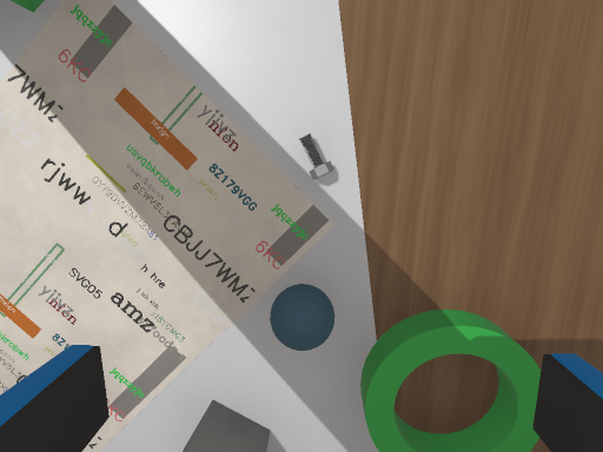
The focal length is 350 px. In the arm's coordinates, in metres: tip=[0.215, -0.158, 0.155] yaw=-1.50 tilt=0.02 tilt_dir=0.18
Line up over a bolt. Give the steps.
Bolt: at (316, 159)
Spot straight below the gripper: (316, 246)
Offset right in the picture ≈ 0.000 m
Offset up in the picture ≈ 0.055 m
Picture right, in the arm's axes = (cos(yaw), sin(yaw)) = (cos(-1.50), sin(-1.50)) = (0.071, -0.997)
Picture up, in the arm's axes = (-sin(yaw), cos(yaw)) = (0.997, 0.071)
Move = offset right × picture right + offset up × picture up = 0.000 × (0.071, -0.997) + 0.055 × (0.997, 0.071) = (0.055, 0.004) m
New position = tip + move = (0.215, -0.158) + (0.055, 0.004) = (0.270, -0.154) m
Distance to move = √(0.055² + 0.004²) = 0.055 m
Lined up to begin with (within 0.02 m)? 0.055 ≥ 0.02, so no
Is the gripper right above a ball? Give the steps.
Ball: at (302, 317)
Spot straight below the gripper: (316, 246)
Offset right in the picture ≈ -0.008 m
Offset up in the picture ≈ -0.031 m
Picture right, in the arm's axes = (cos(yaw), sin(yaw)) = (cos(-1.50), sin(-1.50)) = (0.071, -0.997)
Picture up, in the arm's axes = (-sin(yaw), cos(yaw)) = (0.997, 0.071)
Move = offset right × picture right + offset up × picture up = -0.008 × (0.071, -0.997) + (-0.031) × (0.997, 0.071) = (-0.031, 0.006) m
New position = tip + move = (0.215, -0.158) + (-0.031, 0.006) = (0.184, -0.152) m
Distance to move = √((-0.031)² + 0.006²) = 0.032 m
Lined up (within 0.02 m)? 0.032 ≥ 0.02, so no
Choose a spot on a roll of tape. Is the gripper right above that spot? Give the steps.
Roll of tape: at (443, 339)
Spot straight below the gripper: (316, 246)
Offset right in the picture ≈ 0.077 m
Offset up in the picture ≈ -0.052 m
Picture right, in the arm's axes = (cos(yaw), sin(yaw)) = (cos(-1.50), sin(-1.50)) = (0.071, -0.997)
Picture up, in the arm's axes = (-sin(yaw), cos(yaw)) = (0.997, 0.071)
Move = offset right × picture right + offset up × picture up = 0.077 × (0.071, -0.997) + (-0.052) × (0.997, 0.071) = (-0.046, -0.080) m
New position = tip + move = (0.215, -0.158) + (-0.046, -0.080) = (0.169, -0.238) m
Distance to move = √((-0.046)² + (-0.080)²) = 0.092 m
Lined up (within 0.02 m)? 0.092 ≥ 0.02, so no
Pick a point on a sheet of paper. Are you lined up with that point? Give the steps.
Sheet of paper: at (128, 211)
Spot straight below the gripper: (316, 246)
Offset right in the picture ≈ -0.123 m
Offset up in the picture ≈ 0.023 m
Picture right, in the arm's axes = (cos(yaw), sin(yaw)) = (cos(-1.50), sin(-1.50)) = (0.071, -0.997)
Picture up, in the arm's axes = (-sin(yaw), cos(yaw)) = (0.997, 0.071)
Move = offset right × picture right + offset up × picture up = -0.123 × (0.071, -0.997) + 0.023 × (0.997, 0.071) = (0.014, 0.124) m
New position = tip + move = (0.215, -0.158) + (0.014, 0.124) = (0.229, -0.034) m
Distance to move = √(0.014² + 0.124²) = 0.125 m
Lined up (within 0.02 m)? 0.125 ≥ 0.02, so no
